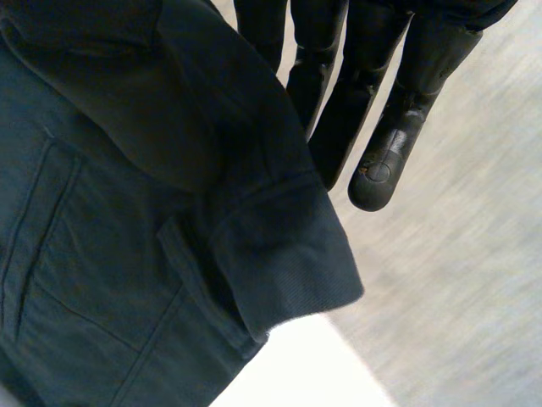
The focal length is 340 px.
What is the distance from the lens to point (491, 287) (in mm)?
597

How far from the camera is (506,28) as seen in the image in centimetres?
56.6

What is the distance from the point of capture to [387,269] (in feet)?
2.15

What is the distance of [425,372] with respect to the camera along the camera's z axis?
0.64 meters

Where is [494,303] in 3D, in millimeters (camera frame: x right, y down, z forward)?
(410, 186, 597)

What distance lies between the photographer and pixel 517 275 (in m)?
0.58

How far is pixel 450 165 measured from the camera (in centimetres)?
60.7

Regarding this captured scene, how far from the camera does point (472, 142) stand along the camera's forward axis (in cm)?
59.3

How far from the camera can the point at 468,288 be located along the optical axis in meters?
0.61

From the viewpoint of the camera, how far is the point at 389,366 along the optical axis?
0.67 m

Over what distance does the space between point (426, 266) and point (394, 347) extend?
0.18 meters

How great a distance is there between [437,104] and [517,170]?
0.584 ft

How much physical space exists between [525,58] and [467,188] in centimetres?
23.5

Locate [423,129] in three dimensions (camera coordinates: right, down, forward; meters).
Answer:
(0.290, -0.133, 0.618)

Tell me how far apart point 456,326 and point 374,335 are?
15.2 centimetres

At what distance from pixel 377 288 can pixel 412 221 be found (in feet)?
0.49

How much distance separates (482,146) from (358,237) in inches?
10.83

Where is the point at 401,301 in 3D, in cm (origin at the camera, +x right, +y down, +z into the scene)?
(26.2, 19.7, 65.0)
